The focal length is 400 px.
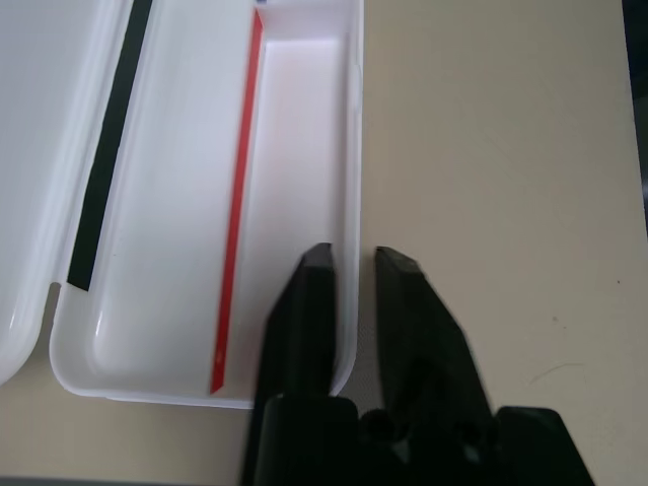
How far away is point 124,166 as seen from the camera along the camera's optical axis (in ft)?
0.461

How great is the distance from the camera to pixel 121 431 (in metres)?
0.107

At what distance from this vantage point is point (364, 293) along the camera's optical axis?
4.70 inches

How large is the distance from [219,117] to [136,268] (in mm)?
61

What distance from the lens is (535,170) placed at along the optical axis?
0.133 meters

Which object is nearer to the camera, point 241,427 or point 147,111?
point 241,427

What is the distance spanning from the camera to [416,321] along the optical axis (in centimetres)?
8.7

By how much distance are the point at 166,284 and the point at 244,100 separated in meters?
0.072

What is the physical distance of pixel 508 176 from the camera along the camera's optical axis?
0.436 feet

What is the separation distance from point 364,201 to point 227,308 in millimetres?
55

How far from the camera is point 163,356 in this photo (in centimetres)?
11.5

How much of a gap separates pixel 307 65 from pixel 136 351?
0.382 feet

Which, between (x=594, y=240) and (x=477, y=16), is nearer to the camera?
(x=594, y=240)

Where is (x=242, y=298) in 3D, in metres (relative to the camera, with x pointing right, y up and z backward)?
(-0.025, -0.017, -0.122)

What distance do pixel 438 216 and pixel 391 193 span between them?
0.017 metres

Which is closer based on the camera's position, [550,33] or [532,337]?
[532,337]

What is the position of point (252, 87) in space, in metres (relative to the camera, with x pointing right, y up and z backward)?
(-0.027, 0.058, -0.149)

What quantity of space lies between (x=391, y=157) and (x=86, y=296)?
0.353 ft

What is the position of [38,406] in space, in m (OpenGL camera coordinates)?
(-0.081, -0.047, -0.112)

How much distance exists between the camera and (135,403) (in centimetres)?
10.9

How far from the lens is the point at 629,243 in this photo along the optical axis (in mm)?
123
